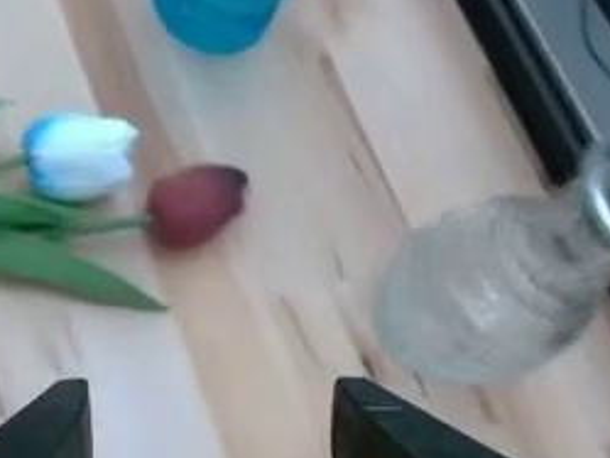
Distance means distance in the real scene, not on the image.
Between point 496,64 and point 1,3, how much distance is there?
269 millimetres

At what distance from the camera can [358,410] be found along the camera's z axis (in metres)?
0.10

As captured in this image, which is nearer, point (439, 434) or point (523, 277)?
point (439, 434)

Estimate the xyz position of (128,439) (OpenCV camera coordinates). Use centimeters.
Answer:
(-7.0, 8.5, 30.7)

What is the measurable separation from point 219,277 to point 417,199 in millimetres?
117

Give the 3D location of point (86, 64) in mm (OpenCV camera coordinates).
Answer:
(-104, -79, 372)

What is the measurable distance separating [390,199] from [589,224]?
0.14 meters

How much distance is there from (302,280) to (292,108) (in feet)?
0.30

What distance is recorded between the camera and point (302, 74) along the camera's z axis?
16.55 inches

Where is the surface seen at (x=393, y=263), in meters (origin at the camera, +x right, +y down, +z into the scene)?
(0.037, 0.016, 0.365)

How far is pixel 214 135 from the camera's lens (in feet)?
1.26

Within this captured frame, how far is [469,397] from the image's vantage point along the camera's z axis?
0.38 metres

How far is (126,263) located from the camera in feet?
1.11

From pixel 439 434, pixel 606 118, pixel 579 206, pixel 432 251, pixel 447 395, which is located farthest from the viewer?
pixel 606 118

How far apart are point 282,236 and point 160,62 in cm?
10.5

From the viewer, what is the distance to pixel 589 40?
6.224ft

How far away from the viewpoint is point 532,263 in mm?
306

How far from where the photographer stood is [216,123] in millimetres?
387

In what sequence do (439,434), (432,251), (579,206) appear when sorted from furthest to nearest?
(432,251) > (579,206) > (439,434)

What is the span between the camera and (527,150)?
1.508 ft

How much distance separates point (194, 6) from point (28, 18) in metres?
0.08

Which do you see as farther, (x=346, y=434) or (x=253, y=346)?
(x=253, y=346)
